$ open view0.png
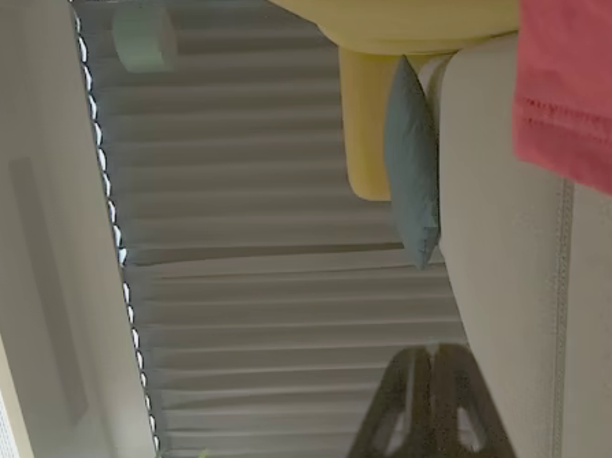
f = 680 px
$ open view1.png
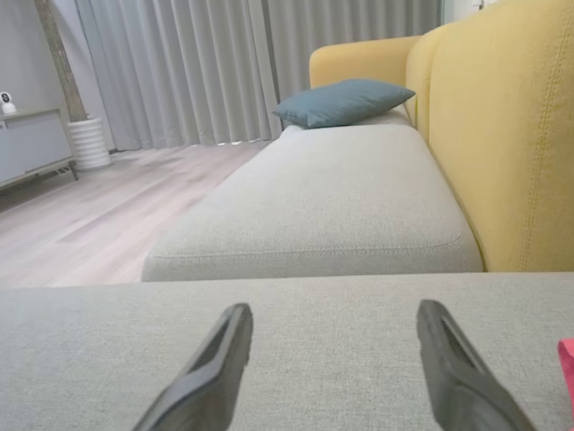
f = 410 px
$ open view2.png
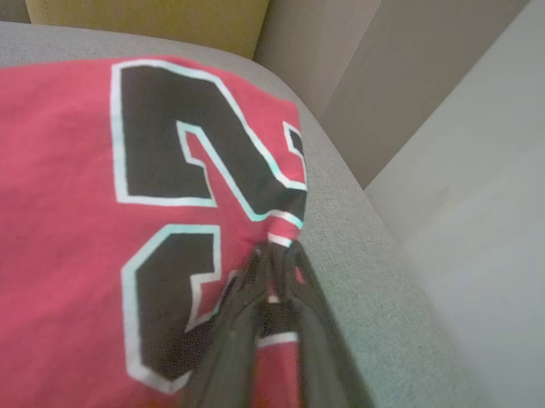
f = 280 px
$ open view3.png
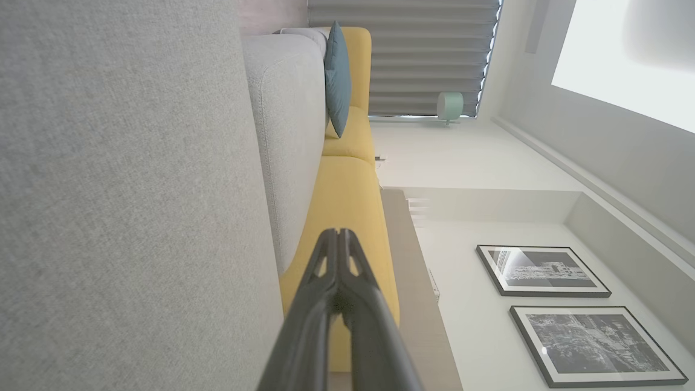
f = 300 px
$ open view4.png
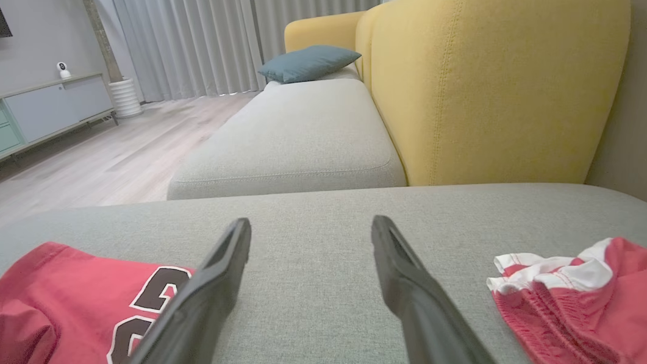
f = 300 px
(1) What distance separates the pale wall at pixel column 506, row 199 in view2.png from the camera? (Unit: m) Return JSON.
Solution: {"result_m": 0.36}
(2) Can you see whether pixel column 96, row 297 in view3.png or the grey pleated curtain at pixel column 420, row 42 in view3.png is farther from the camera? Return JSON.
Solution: {"result": "grey pleated curtain at pixel column 420, row 42 in view3.png"}
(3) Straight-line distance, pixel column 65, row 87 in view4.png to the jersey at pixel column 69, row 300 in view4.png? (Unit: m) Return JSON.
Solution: {"result_m": 2.96}
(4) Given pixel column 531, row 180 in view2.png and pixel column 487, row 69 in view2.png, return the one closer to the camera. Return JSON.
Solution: {"result": "pixel column 531, row 180 in view2.png"}
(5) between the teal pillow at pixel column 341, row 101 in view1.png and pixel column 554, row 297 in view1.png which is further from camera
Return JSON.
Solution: {"result": "teal pillow at pixel column 341, row 101 in view1.png"}
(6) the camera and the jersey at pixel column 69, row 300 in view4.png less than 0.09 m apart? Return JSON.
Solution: {"result": false}
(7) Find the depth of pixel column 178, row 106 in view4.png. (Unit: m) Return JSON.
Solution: {"result_m": 3.49}
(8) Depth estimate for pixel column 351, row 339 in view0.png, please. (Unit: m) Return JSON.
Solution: {"result_m": 4.20}
